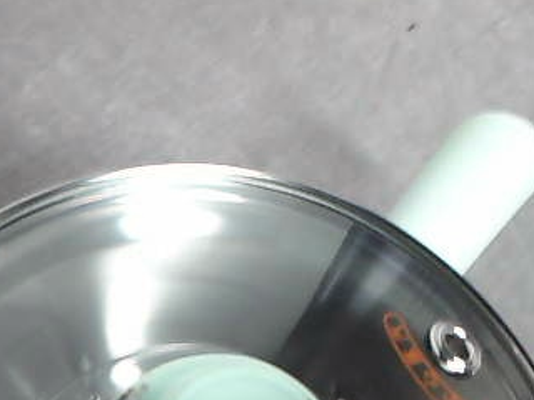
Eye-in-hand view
From the camera's view, to reach the small steam vent at (456, 349), which way must the lid at (22, 382) travel horizontally?
a. left
b. right
-> b
Is the small steam vent at (456, 349) narrow enough to fit between the fingers when they open to 3 cm?
a. No
b. Yes
-> b
